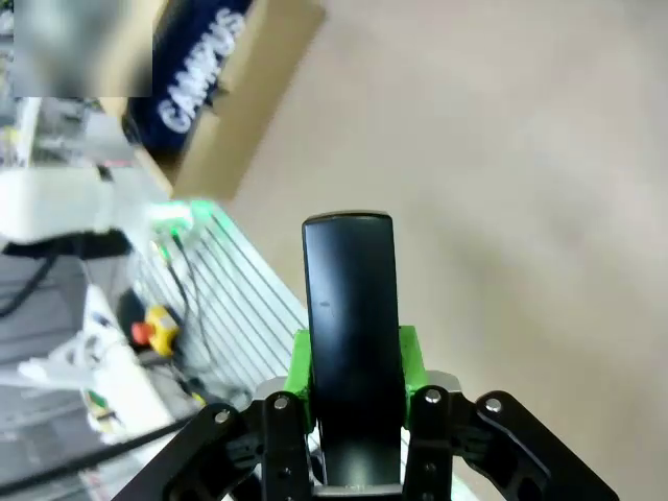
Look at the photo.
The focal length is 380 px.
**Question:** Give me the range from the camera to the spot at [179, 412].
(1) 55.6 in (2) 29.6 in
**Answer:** 2

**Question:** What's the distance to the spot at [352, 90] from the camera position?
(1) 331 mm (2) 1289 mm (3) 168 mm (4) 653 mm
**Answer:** 1

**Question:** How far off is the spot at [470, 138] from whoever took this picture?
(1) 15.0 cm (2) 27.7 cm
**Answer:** 2

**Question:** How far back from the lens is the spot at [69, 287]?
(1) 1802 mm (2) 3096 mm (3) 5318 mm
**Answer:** 2

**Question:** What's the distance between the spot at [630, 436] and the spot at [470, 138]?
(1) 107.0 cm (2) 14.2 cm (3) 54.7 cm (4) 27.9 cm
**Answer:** 4

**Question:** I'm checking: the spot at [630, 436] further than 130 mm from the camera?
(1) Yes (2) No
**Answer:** 1

